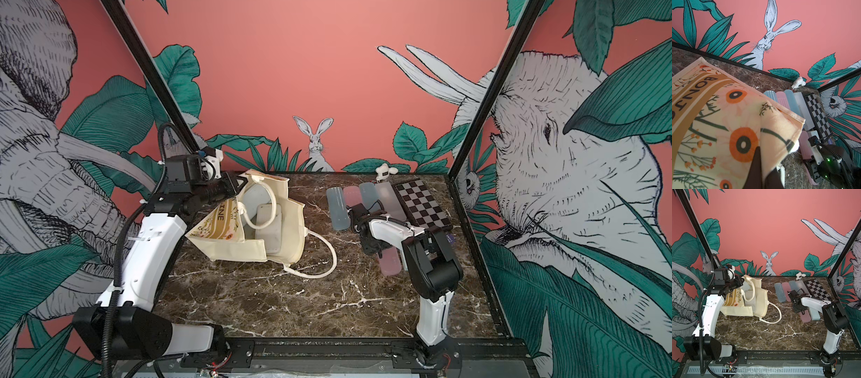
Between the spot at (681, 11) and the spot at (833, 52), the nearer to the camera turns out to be the spot at (681, 11).
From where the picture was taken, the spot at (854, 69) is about 74.2 cm away.
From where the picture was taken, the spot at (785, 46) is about 49.7 cm away.
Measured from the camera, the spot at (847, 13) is 40.4 cm away.
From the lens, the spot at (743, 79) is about 49.4 cm away.
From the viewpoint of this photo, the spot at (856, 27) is 46.1 cm away.
